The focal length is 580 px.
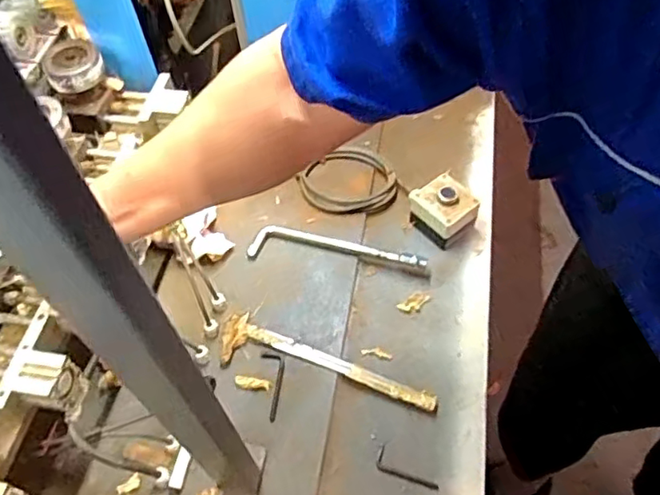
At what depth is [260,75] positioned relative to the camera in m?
0.447

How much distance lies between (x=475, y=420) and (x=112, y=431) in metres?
0.440

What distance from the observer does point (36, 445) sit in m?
0.693

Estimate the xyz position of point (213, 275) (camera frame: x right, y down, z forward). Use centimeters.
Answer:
(-16.8, 4.0, 84.3)

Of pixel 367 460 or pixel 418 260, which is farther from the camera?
pixel 418 260

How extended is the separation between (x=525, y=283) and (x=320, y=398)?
0.901 m

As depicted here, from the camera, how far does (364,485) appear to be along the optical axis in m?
0.695

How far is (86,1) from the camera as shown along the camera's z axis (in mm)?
778

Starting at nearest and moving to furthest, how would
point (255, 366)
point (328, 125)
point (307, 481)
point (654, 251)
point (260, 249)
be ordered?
point (654, 251)
point (328, 125)
point (307, 481)
point (255, 366)
point (260, 249)

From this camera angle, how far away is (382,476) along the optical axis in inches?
27.64

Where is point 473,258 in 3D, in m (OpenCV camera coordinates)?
(0.215, 0.016, 0.871)

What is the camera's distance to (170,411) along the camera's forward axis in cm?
63.2

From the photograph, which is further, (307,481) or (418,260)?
(418,260)

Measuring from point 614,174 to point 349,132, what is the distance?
0.634 ft

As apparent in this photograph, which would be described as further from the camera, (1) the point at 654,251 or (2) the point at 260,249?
(2) the point at 260,249

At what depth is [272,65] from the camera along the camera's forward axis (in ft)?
1.450

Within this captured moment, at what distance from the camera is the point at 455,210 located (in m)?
0.842

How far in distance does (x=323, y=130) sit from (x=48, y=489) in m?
0.546

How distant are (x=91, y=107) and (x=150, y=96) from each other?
0.270 feet

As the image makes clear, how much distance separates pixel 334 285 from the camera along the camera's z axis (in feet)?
2.745

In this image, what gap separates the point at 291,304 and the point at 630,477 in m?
0.830

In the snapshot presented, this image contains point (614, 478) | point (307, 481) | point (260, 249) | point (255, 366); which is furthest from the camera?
point (614, 478)

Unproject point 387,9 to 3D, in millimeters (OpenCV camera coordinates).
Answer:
(35, -144, 353)
